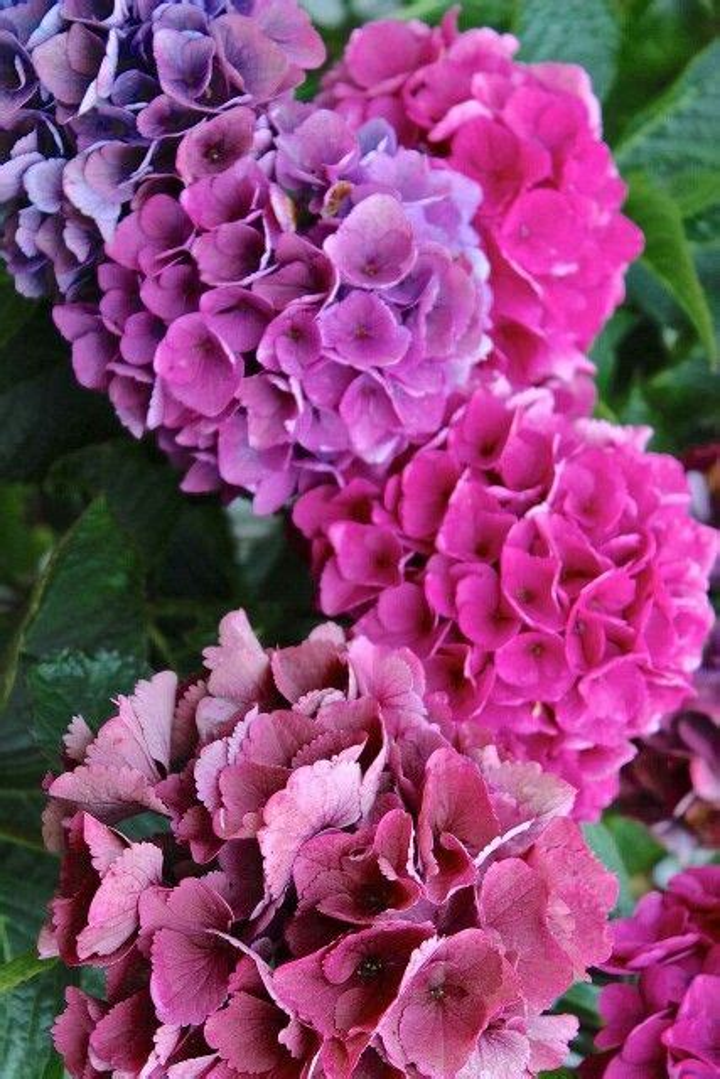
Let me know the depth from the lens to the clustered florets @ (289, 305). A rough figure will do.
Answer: I'd estimate 68 cm.
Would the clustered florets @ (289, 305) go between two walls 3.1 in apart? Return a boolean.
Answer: False
